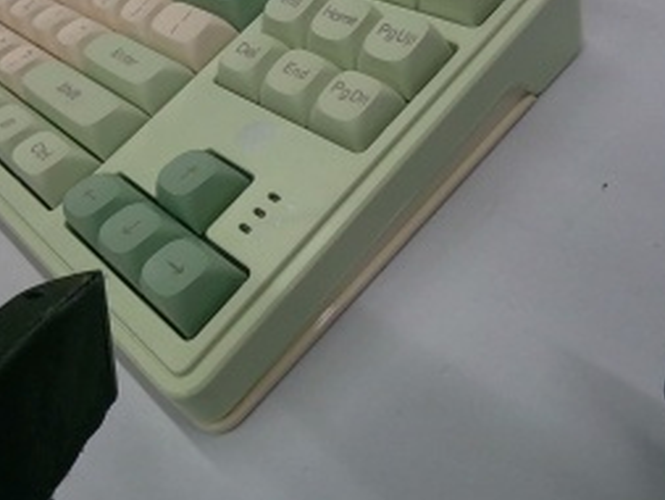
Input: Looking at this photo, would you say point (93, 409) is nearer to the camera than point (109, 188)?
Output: yes
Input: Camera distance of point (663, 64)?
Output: approximately 158 millimetres
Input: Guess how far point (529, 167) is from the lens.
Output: approximately 149 millimetres
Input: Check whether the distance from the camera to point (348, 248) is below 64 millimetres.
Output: no
